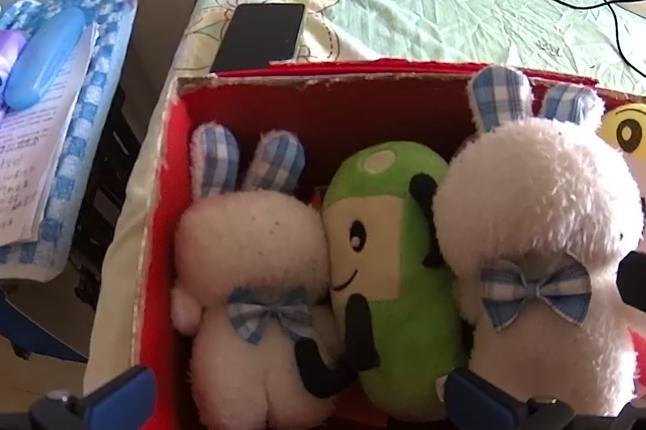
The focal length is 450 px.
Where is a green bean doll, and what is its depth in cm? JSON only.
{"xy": [399, 283], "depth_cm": 18.0}
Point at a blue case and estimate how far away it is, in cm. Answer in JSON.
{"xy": [49, 54], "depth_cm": 39.8}
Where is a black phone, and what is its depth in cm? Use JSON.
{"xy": [263, 36], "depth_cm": 38.4}
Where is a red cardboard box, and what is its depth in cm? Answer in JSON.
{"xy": [163, 229], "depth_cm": 19.1}
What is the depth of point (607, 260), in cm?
12.4
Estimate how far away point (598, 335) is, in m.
0.12
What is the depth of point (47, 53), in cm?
39.8
